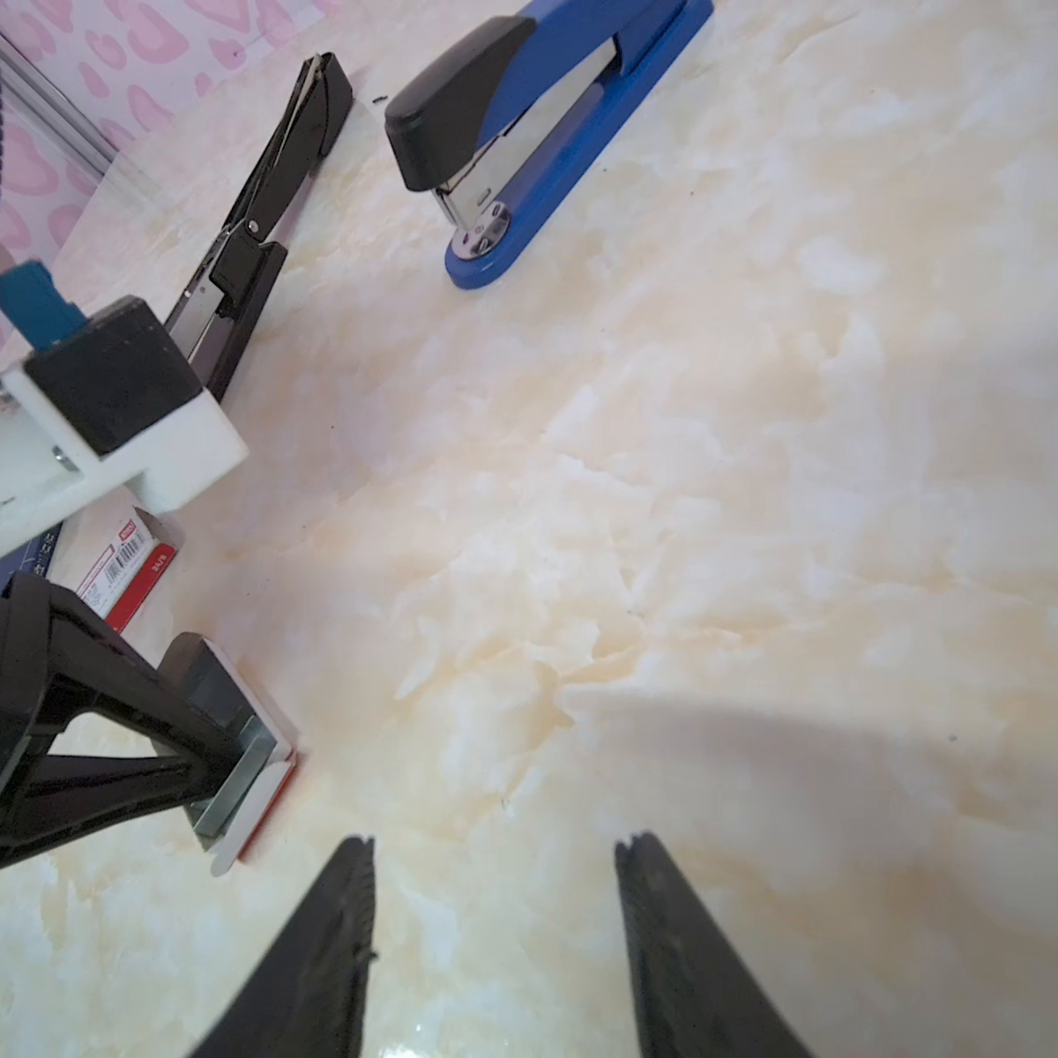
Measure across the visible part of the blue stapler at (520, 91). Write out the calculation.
Actual size ≈ 6.9 cm
Edges: (458, 42), (598, 154)
Apparent size = √((598 - 458)² + (154 - 42)²) = 179 px
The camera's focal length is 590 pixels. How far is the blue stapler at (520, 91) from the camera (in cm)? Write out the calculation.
Depth = focal length × actual size / apparent size = 590 × 6.9 / 179 = 22.7 cm
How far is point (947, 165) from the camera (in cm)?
17.1
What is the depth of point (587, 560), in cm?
17.7
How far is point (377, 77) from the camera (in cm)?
40.6
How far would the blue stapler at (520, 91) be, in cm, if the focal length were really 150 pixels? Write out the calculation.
Depth = focal length × actual size / apparent size = 150 × 6.9 / 179 = 5.8 cm
